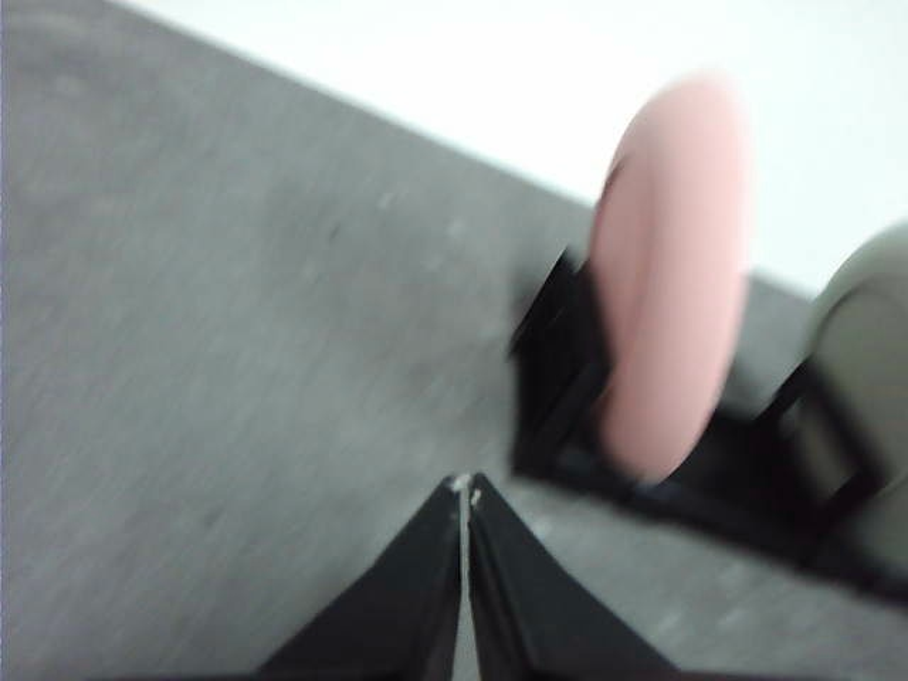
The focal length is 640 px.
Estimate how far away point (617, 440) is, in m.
0.309
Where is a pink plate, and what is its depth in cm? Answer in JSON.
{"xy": [667, 275], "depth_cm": 26.5}
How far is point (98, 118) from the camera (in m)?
0.460
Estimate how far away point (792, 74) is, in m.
0.669
